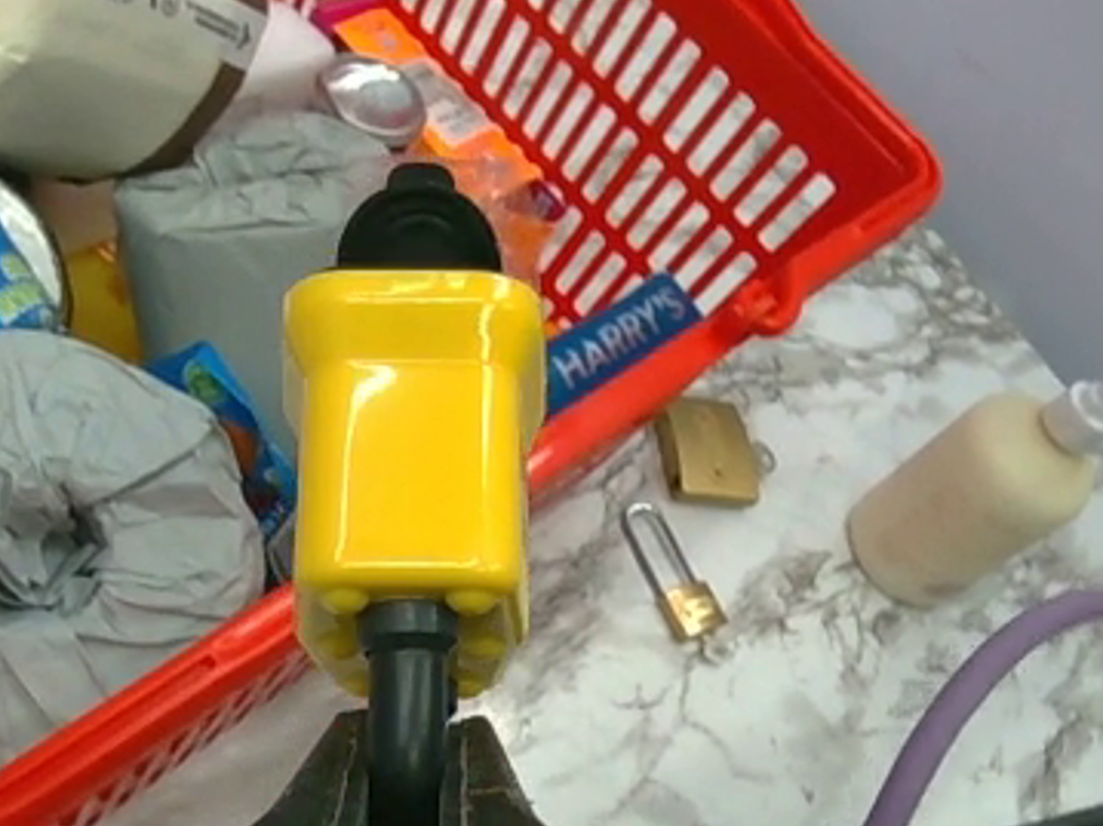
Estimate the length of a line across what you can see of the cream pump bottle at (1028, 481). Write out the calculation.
Physical size ≈ 7.3 cm
Edge pixels: (978, 406), (1058, 526)
Size in the image = √((1058 − 978)² + (526 − 406)²) = 144 px
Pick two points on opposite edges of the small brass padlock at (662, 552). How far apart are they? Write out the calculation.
Physical size ≈ 8.1 cm
Edge pixels: (638, 504), (703, 633)
Size in the image = √((703 − 638)² + (633 − 504)²) = 144 px
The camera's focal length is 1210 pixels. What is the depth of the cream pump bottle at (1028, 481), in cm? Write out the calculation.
Distance from the camera = focal length × physical size ÷ size in the image = 1210 × 7.3 ÷ 144 = 61.3 cm
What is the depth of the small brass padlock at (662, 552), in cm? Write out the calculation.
Distance from the camera = focal length × physical size ÷ size in the image = 1210 × 8.1 ÷ 144 = 68.1 cm
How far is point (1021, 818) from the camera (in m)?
0.653
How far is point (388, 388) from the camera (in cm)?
12.1
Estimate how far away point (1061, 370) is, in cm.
89.8
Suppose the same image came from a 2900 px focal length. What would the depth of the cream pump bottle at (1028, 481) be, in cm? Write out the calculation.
Distance from the camera = focal length × physical size ÷ size in the image = 2900 × 7.3 ÷ 144 = 147.0 cm
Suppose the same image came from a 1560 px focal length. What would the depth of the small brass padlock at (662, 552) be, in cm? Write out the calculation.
Distance from the camera = focal length × physical size ÷ size in the image = 1560 × 8.1 ÷ 144 = 87.8 cm
